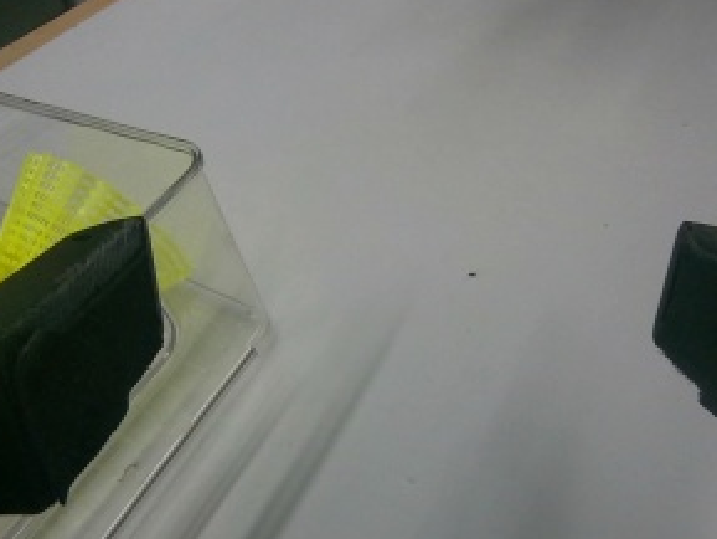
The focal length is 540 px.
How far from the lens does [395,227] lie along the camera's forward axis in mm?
221

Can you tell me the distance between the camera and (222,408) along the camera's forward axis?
176 mm

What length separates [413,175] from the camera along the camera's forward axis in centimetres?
24.2

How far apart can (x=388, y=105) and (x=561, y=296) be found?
0.151 metres

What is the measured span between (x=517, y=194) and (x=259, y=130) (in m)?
0.143

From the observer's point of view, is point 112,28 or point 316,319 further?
point 112,28

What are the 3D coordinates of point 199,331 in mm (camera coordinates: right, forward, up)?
(-50, 170, -19)

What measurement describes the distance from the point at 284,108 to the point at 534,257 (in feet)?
0.563

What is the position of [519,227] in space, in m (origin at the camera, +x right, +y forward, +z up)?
(0.064, 0.210, 0.017)

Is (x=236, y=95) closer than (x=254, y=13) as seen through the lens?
Yes

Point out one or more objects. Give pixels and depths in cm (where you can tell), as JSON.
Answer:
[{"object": "tray", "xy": [204, 289], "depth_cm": 16.2}, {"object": "yellow shuttlecock", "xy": [40, 214]}]

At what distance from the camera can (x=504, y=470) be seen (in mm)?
148

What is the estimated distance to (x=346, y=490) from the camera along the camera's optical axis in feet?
0.499

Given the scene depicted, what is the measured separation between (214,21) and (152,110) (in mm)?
124

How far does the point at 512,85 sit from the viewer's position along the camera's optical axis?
281mm

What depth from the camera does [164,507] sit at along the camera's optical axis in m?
0.157

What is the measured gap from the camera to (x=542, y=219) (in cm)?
21.1

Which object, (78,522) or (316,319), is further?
(316,319)
